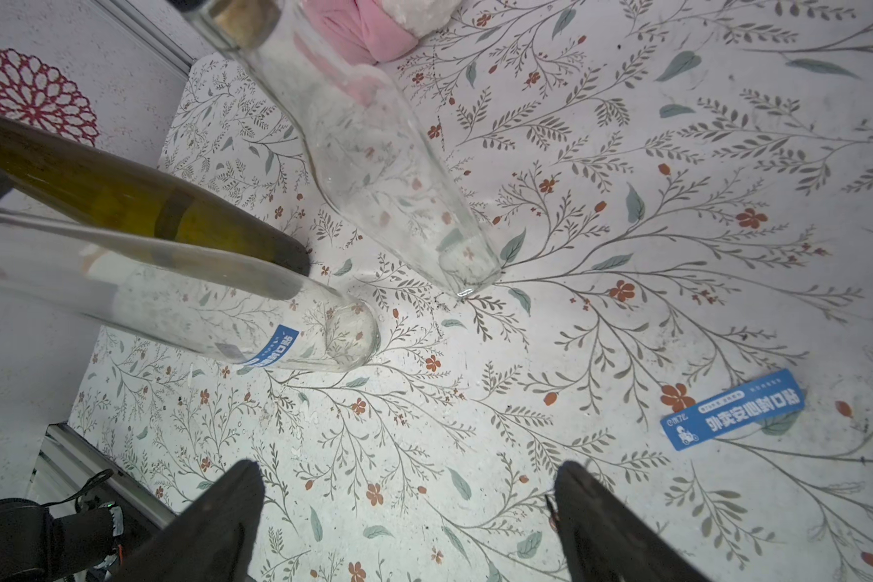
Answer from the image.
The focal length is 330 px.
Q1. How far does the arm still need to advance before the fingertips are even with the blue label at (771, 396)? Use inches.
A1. Roughly 3.9 in.

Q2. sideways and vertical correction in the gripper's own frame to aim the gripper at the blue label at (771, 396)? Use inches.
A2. You'd move 8.9 in to the right and 2.4 in down.

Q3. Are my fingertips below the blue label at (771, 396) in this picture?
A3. Yes.

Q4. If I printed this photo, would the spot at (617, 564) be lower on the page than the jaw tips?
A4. Yes.

